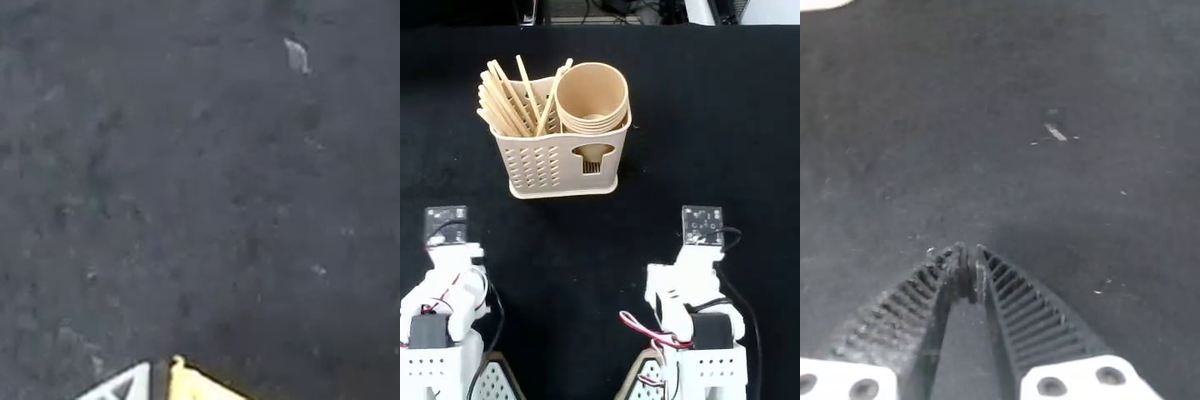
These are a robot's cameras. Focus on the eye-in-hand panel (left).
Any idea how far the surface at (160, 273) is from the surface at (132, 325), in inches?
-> 0.4in.
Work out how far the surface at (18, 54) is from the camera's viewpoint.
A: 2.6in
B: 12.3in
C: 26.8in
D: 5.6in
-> D
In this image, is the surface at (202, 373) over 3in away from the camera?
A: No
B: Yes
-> B
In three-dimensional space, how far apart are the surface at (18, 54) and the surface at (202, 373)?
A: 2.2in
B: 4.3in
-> A
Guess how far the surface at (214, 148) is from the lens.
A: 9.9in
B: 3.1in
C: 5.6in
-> C
